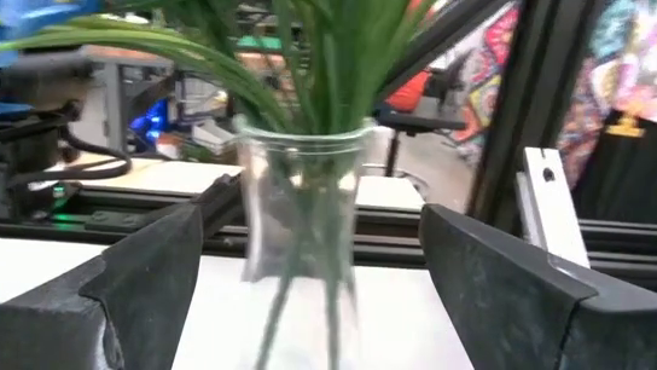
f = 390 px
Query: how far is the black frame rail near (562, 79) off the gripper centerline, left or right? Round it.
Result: Right: 6 inches.
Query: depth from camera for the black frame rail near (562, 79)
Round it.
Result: 9 inches.
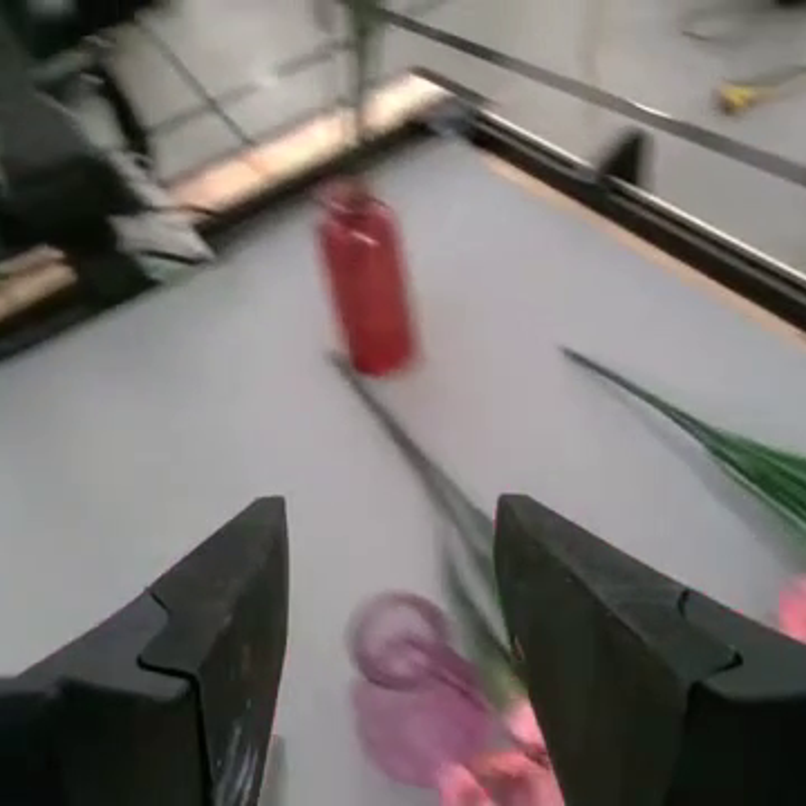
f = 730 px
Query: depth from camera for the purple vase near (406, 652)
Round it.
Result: 11 inches.
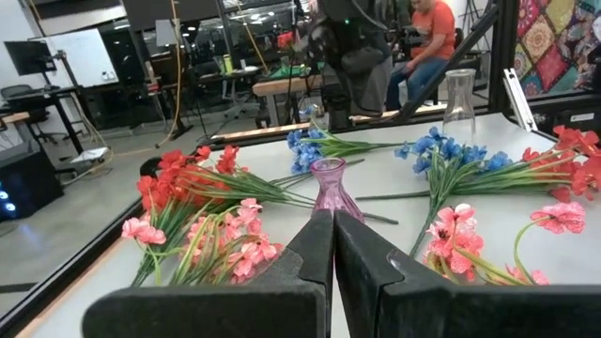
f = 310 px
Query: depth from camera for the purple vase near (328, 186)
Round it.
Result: 12 inches.
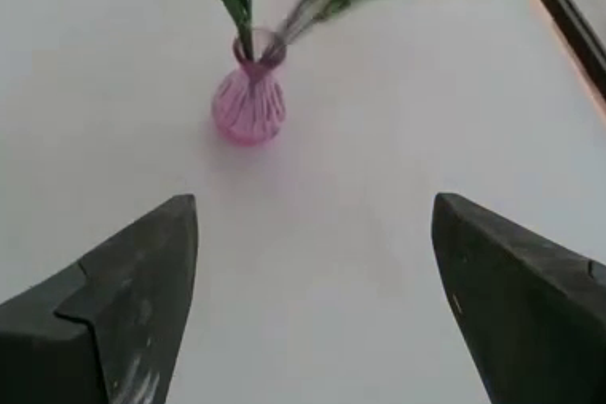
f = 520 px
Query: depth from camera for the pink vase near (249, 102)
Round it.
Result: 16 inches.
